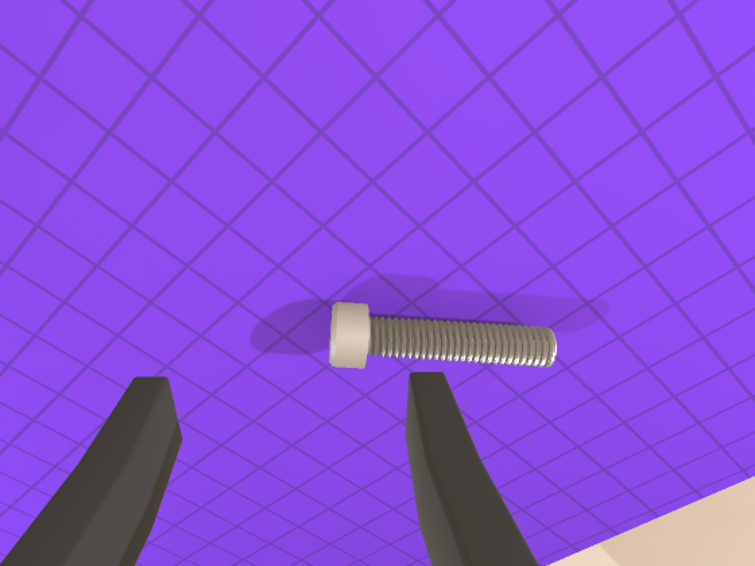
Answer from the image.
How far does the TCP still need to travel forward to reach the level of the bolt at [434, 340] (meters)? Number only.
0.113
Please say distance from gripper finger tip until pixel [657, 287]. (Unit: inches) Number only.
8.6
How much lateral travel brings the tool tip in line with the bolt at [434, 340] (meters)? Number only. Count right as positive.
0.055
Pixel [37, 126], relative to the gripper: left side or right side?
left
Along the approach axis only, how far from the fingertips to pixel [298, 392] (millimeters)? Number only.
138
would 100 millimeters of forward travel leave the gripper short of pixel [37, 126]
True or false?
true
